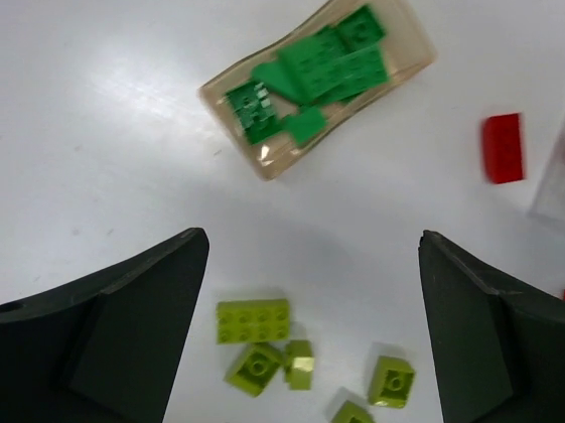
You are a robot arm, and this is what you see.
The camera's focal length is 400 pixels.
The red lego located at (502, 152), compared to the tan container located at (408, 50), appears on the right side in the image.
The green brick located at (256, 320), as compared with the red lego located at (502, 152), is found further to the left in the image.
